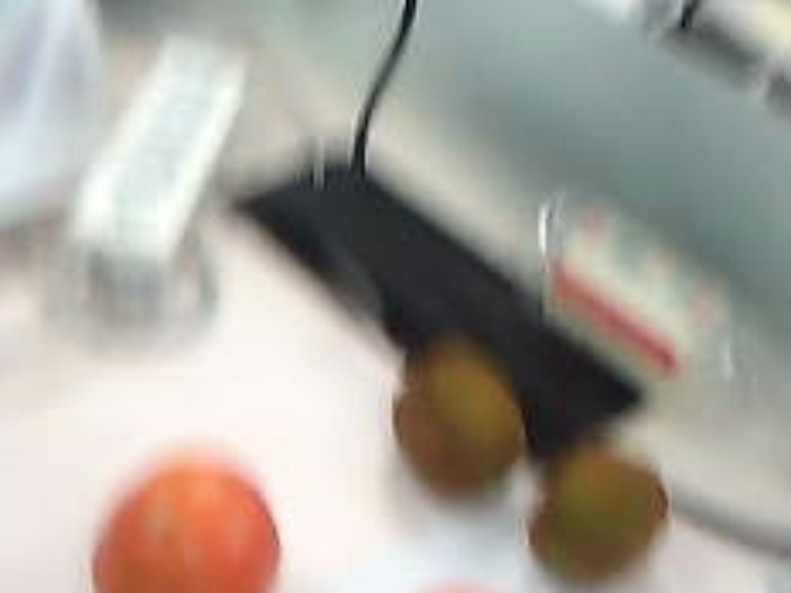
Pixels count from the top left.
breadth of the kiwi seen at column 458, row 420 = 58 mm
